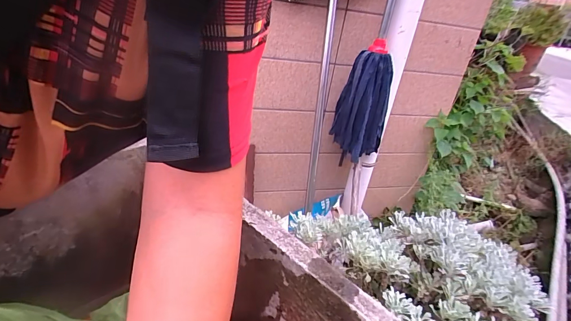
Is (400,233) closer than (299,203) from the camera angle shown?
Yes

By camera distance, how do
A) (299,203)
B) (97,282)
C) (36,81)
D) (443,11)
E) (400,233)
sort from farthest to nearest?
(299,203), (443,11), (400,233), (97,282), (36,81)

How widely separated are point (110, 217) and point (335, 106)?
2.575 feet

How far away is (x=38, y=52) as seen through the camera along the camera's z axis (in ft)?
0.64

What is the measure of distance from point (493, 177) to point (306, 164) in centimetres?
166.2

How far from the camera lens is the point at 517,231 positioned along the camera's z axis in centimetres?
186.5

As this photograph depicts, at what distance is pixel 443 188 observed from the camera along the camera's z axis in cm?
125.3

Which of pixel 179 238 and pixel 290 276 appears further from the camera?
pixel 290 276

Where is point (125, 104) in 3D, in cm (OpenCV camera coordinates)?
(-11.0, -3.9, 22.9)

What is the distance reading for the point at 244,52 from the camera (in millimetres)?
231

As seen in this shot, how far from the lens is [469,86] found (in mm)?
1309

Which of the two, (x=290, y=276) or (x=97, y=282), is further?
(x=97, y=282)

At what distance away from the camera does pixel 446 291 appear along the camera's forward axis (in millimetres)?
614

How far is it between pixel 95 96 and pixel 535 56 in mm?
2297

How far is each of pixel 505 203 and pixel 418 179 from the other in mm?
1001

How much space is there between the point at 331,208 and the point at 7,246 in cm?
88.8

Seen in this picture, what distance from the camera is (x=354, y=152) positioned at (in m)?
1.06

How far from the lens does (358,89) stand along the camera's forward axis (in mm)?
975

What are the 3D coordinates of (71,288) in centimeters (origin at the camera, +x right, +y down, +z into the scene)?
(-28.5, 17.0, 44.4)

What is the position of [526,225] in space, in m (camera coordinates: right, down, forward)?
(1.361, 0.369, 1.887)

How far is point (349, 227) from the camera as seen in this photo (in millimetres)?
851

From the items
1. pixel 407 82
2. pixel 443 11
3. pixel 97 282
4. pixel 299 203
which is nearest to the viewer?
pixel 97 282

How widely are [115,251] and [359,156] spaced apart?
0.77 m
